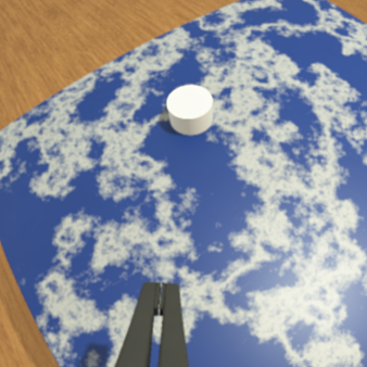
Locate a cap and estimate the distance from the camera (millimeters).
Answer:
[190,110], 355 millimeters

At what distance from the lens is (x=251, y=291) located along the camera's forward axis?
286mm

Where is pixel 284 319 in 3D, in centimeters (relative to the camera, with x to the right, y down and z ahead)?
(9.2, 12.4, 26.9)

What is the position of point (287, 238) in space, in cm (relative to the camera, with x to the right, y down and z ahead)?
(10.2, 5.4, 30.7)

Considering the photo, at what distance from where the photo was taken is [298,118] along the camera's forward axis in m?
0.375

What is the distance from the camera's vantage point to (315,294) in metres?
0.277

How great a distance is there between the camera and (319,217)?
313mm

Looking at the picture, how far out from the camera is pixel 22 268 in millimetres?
315

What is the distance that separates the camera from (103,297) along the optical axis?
0.969ft

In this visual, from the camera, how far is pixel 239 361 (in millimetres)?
256

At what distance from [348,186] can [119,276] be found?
258 millimetres

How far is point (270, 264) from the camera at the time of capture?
29.6cm

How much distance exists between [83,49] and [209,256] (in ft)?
5.382
